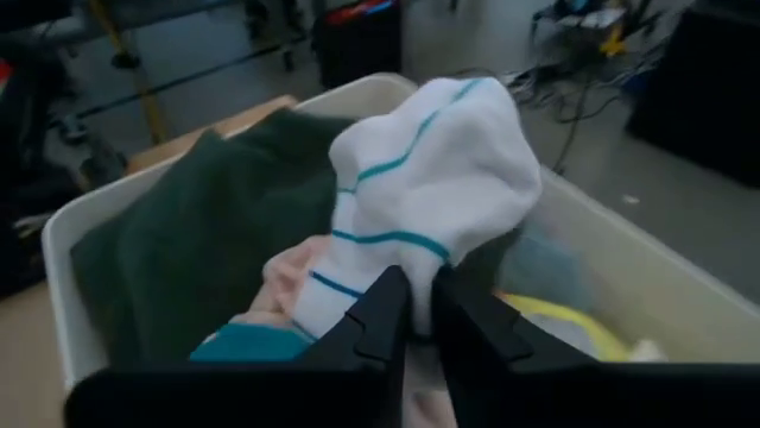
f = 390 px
Robot, how far are your fingertips from the bin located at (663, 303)? Tell me briefly.
Approximately 8.3in.
